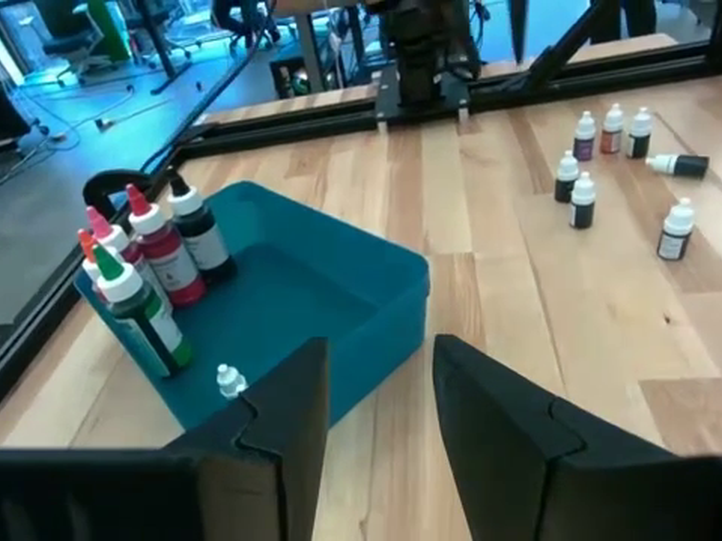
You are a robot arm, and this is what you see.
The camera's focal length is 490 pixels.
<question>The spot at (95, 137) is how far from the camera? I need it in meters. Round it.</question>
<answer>About 3.72 metres.</answer>
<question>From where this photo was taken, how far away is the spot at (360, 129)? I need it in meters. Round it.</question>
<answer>About 0.69 metres.</answer>
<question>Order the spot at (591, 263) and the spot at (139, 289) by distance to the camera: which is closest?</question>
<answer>The spot at (139, 289).</answer>
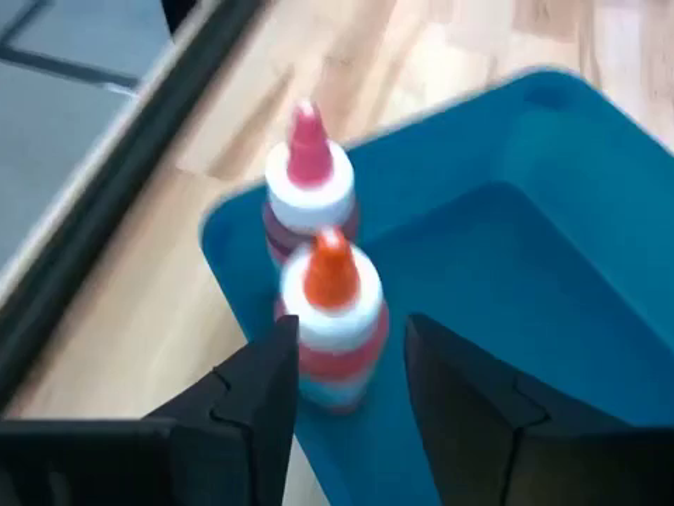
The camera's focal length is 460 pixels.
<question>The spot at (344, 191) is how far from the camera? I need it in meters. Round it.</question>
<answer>About 0.14 metres.</answer>
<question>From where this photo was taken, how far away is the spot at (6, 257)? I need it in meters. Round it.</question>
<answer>About 1.12 metres.</answer>
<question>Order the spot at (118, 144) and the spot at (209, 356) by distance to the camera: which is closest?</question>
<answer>The spot at (209, 356).</answer>
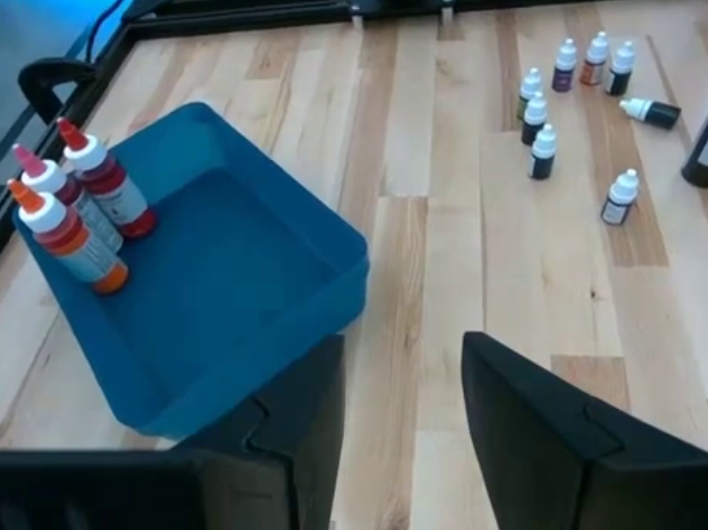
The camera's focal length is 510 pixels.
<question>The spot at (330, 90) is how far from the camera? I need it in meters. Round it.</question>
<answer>About 0.55 metres.</answer>
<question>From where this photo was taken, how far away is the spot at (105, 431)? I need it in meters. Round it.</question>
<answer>About 0.36 metres.</answer>
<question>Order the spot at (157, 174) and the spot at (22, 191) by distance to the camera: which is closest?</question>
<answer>The spot at (22, 191).</answer>
